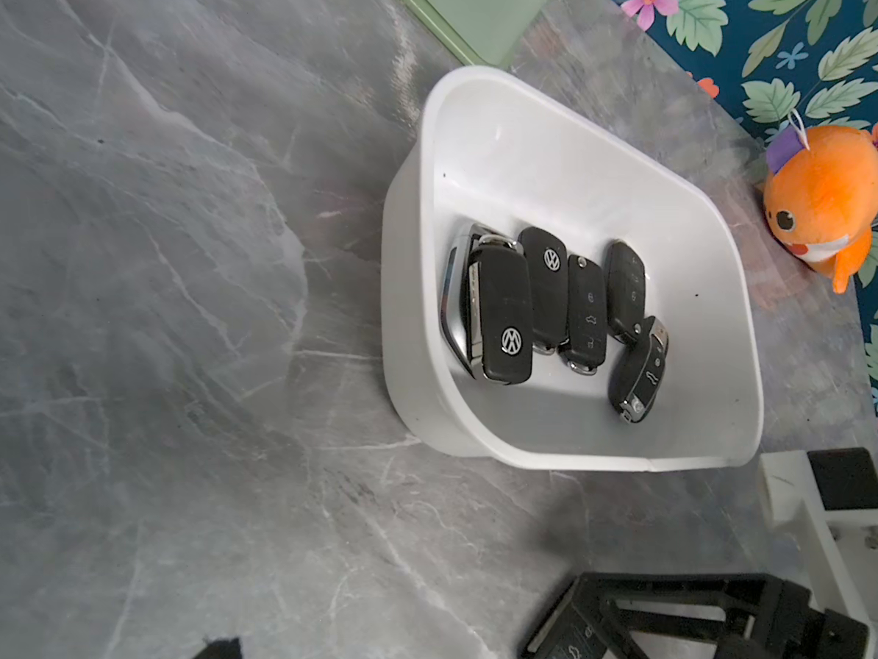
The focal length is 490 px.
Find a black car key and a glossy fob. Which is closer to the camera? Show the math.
Black car key: at (545, 254), depth ≈ 28.2 cm
Glossy fob: at (501, 355), depth ≈ 23.8 cm
Compare the depths: 23.8 < 28.2
Answer: glossy fob
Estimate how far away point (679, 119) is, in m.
0.456
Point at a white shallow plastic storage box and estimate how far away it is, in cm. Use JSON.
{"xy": [511, 162], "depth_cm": 26.1}
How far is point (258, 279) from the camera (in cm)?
20.3
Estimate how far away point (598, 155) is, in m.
0.266
